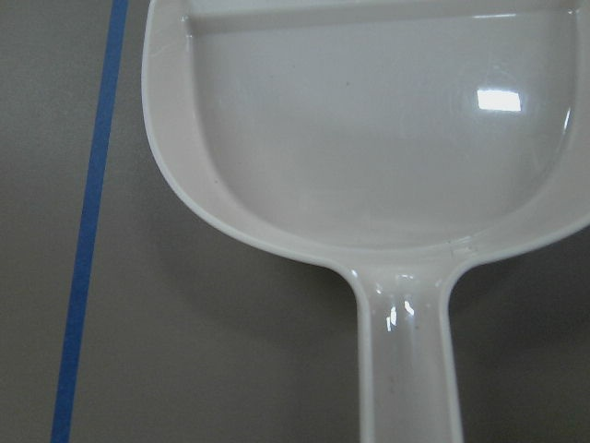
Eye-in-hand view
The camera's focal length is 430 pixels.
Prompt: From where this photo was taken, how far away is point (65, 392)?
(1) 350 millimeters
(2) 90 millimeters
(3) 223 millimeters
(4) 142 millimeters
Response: 3

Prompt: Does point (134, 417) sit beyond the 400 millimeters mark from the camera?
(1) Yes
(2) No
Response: 2

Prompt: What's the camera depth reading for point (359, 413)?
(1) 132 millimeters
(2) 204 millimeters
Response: 2

